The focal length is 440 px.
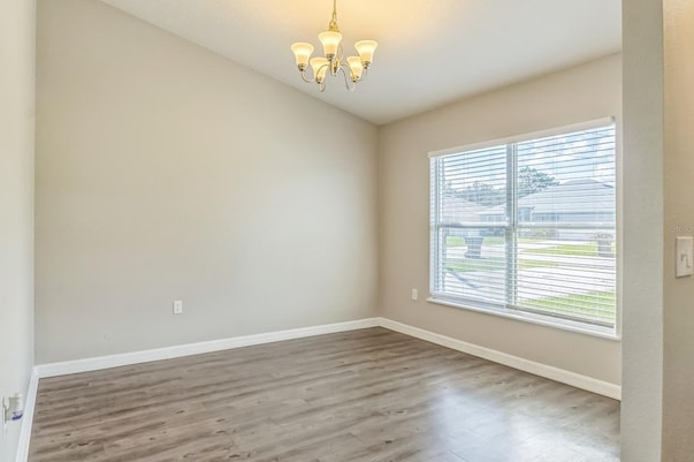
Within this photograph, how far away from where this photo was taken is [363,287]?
18.0 ft

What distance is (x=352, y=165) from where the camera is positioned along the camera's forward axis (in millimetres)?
5359

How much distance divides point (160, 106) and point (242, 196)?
1133 millimetres

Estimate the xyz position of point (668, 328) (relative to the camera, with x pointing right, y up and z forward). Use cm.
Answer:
(89, -27, 123)

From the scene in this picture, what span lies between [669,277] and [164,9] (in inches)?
160

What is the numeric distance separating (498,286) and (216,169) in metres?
2.96

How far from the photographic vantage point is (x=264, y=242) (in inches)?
185

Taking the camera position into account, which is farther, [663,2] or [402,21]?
[402,21]

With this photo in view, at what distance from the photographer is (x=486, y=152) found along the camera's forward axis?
423cm

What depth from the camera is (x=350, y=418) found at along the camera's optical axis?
9.47ft

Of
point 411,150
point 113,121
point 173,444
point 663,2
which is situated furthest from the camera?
point 411,150

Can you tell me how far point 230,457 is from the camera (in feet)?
7.90

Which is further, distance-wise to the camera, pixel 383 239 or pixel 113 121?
pixel 383 239

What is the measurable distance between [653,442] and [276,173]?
4.08m

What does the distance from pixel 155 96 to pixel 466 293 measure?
356 centimetres

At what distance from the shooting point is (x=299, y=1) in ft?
10.8

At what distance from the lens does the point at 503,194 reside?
13.4 feet

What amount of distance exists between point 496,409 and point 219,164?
3282mm

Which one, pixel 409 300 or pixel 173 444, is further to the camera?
pixel 409 300

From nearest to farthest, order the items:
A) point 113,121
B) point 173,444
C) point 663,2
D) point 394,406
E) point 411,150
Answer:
point 663,2 < point 173,444 < point 394,406 < point 113,121 < point 411,150

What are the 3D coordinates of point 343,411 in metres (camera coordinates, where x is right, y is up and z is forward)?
(-0.02, -1.22, 3.00)

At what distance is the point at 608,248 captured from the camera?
3291 mm

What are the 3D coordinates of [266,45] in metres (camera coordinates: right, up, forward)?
(-0.74, 1.70, 4.04)
